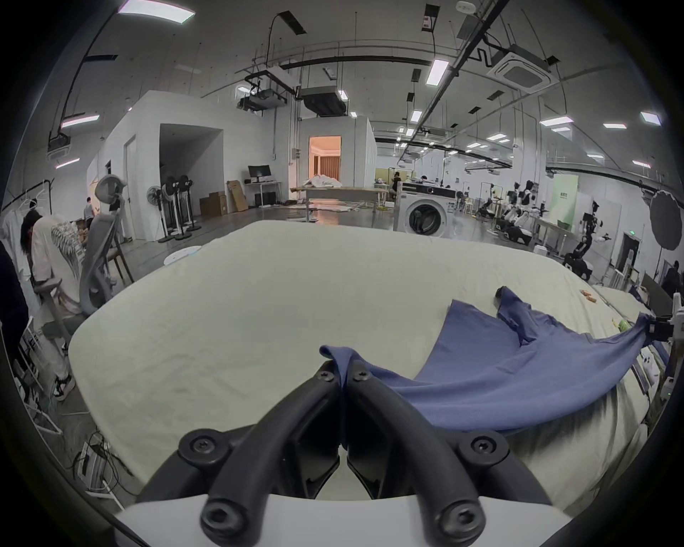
(1) When you look at this photo, can you tell me which of the two, the surface at (286, 213) or the surface at (394, 240), is positioned farther away from the camera that took it?
Solution: surface at (286, 213)
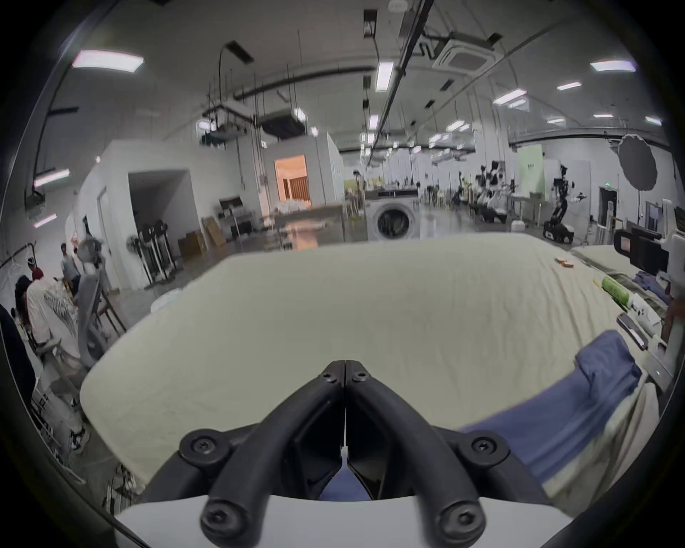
(2) When you look at this photo, can you tell me which of the two, the surface at (292, 162) or the surface at (183, 153), is positioned farther away from the camera that took it?
Solution: surface at (292, 162)
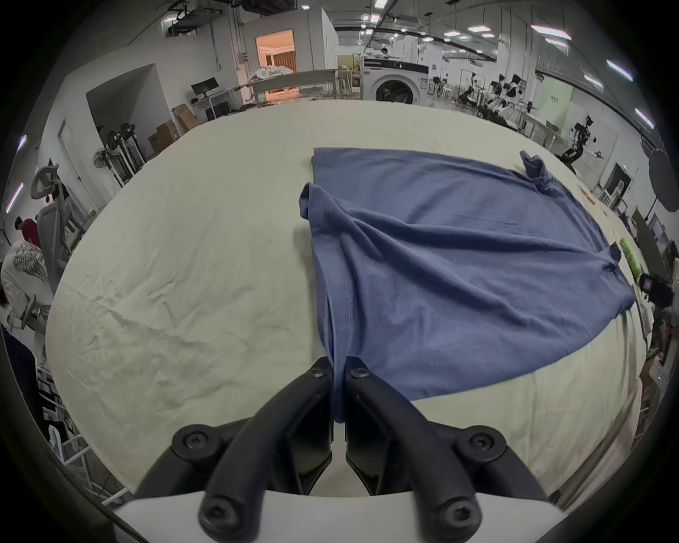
(3) When you look at this photo, can you tell me which of the two, the surface at (186, 197) or the surface at (200, 121), is positioned farther away from the camera that took it?
Solution: surface at (200, 121)
